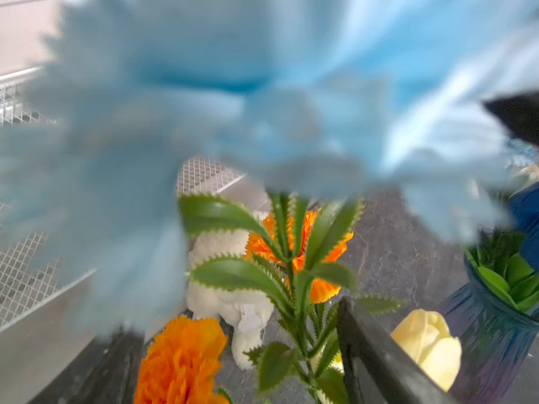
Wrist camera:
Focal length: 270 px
* **forward reach from the fingertips to the cream tulip near (421,334):** 3 cm
* **the cream tulip near (421,334) left/right of gripper:** right
